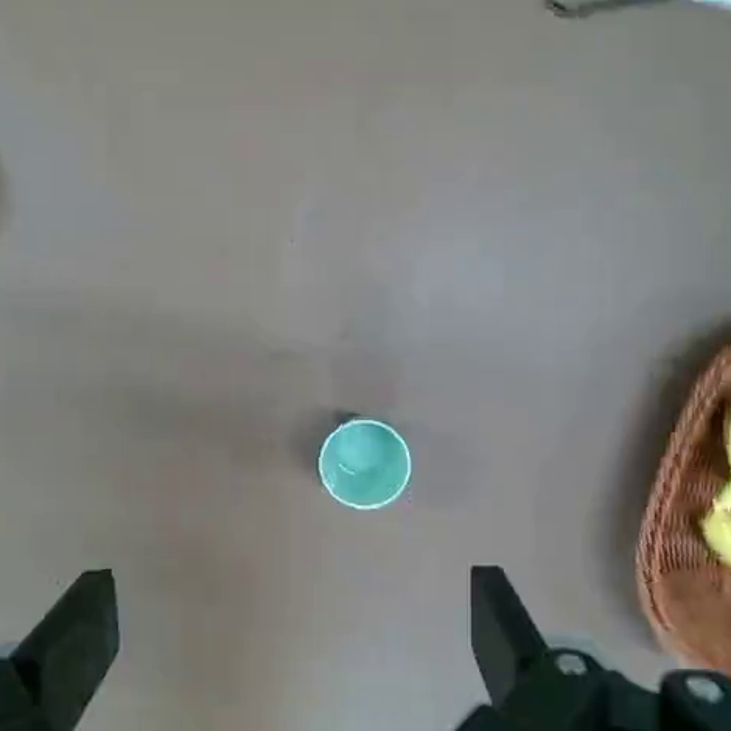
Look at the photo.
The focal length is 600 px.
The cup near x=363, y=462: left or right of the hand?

right

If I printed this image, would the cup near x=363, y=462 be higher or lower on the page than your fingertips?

higher

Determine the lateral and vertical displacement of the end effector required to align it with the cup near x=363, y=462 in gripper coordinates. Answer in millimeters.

right: 37, down: 94

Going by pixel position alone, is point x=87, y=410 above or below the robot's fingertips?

above

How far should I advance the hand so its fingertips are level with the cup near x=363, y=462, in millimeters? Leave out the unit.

419

